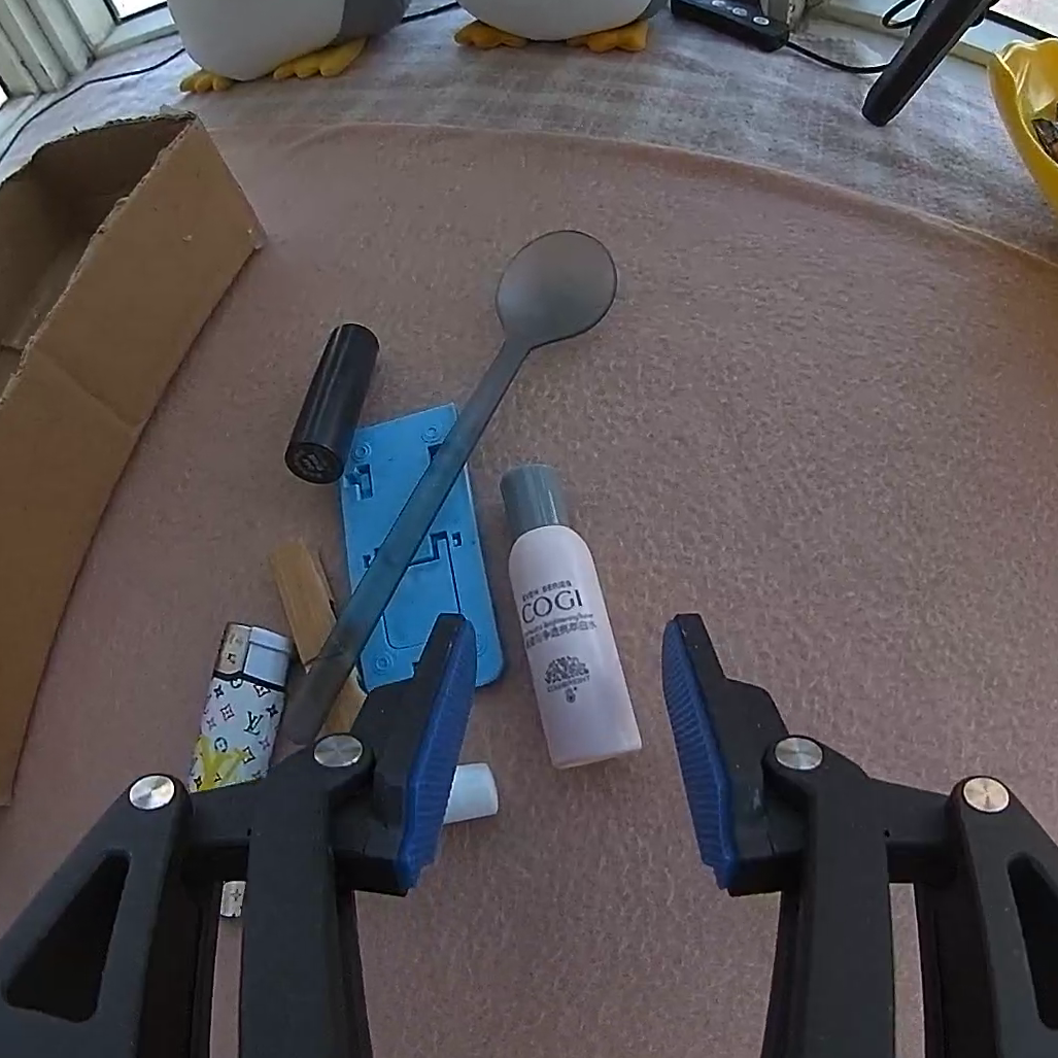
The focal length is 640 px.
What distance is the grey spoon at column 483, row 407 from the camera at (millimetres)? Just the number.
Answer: 169
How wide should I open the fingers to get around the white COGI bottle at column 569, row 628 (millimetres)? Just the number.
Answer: 19
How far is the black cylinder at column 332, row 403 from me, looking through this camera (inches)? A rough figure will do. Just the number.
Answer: 6
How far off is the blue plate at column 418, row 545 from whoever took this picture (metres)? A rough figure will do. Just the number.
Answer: 0.15
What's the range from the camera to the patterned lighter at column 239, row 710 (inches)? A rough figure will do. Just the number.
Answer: 6
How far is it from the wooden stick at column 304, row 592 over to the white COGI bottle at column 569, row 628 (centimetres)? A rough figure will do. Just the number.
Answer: 7
